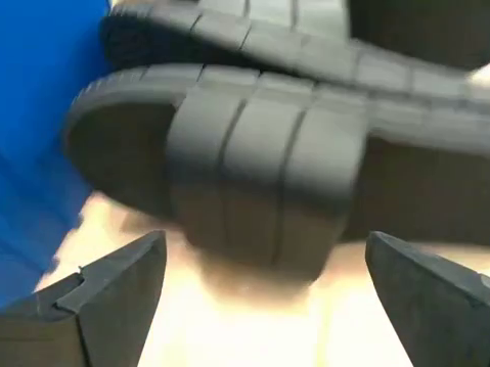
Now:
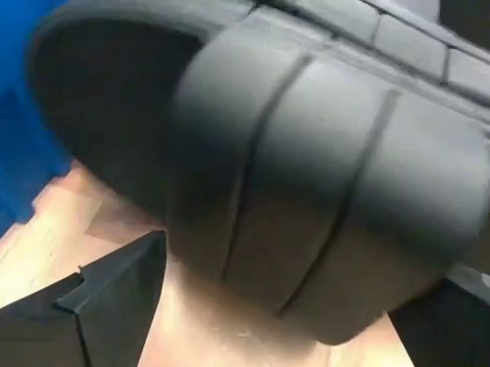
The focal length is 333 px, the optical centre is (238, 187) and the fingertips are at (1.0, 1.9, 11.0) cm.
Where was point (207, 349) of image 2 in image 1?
[218, 306]
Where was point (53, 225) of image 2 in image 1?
[97, 228]
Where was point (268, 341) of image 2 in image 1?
[267, 289]
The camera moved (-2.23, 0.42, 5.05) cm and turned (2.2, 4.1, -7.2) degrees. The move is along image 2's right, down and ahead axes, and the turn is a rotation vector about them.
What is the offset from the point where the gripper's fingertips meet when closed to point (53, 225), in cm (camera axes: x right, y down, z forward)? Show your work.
Match in image 1: (97, 228)
Lens distortion: small
Without the rotation = (97, 228) rotated by (-2.2, -4.1, 7.2) degrees = (62, 222)
Disparity in x = 62 - 53 = 9 px, too small to triangulate
Depth by eye ≈ 17.0 cm
Right of the camera = (x - centre x) · depth / focal length = (53 - 238) · 17.0 / 333 = -9.4 cm
Down from the camera = (y - centre y) · depth / focal length = (225 - 187) · 17.0 / 333 = 1.9 cm
From the fingertips = (right, down, depth) - fingertips = (-9.4, 1.9, 17.0) - (1.0, 1.9, 11.0) = (-10.4, 0.0, 6.0) cm
Between the fingers? no
